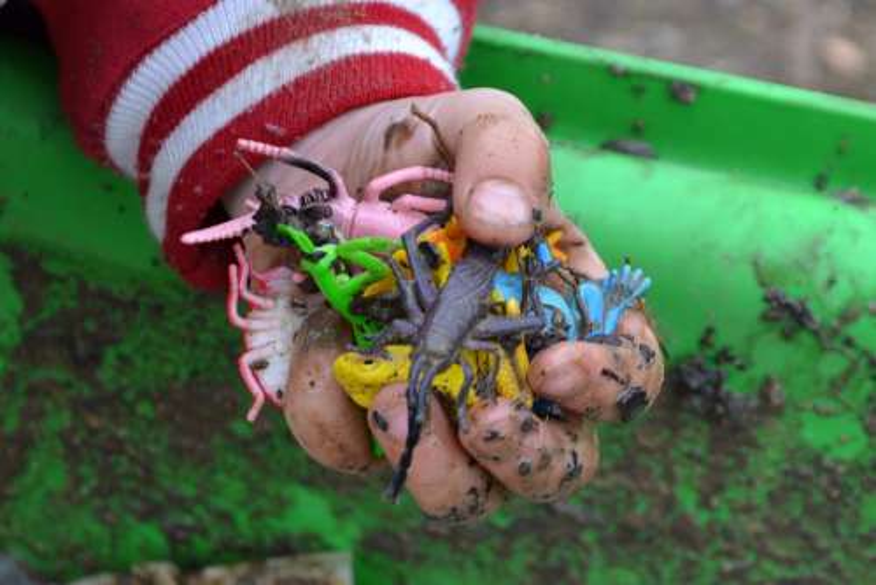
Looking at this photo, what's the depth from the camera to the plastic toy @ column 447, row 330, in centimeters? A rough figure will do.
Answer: 27
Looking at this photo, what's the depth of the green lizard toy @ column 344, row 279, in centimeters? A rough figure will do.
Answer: 29
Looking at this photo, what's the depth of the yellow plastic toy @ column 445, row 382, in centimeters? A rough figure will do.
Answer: 28
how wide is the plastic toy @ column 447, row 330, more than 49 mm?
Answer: nope
